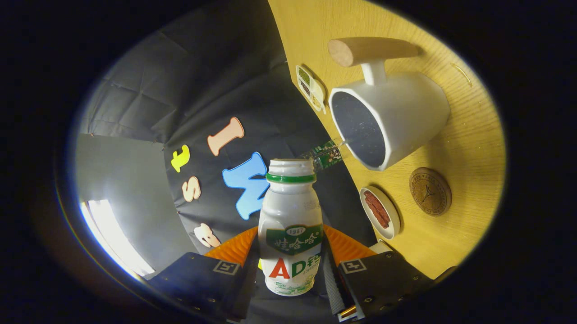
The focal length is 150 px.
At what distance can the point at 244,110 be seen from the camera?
854 mm

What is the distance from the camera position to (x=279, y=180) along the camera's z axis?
0.100 metres

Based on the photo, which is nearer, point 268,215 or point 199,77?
point 268,215

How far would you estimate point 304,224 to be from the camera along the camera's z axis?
0.096 meters

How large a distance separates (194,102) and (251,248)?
1149mm

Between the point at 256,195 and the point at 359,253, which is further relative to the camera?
the point at 256,195

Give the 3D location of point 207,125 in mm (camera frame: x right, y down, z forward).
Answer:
(-621, -349, 903)

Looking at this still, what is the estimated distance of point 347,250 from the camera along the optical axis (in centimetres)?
8.4

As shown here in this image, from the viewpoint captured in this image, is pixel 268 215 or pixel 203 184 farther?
pixel 203 184

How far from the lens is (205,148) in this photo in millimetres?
893

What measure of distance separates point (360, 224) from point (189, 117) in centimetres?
141.4

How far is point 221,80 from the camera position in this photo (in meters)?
0.727

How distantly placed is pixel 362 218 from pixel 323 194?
10.29 inches

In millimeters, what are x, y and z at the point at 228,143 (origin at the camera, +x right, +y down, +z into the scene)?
(-402, -173, 858)

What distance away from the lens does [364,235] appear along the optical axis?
0.660 metres

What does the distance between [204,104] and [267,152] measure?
652mm

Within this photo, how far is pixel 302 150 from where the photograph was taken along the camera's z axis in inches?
30.33
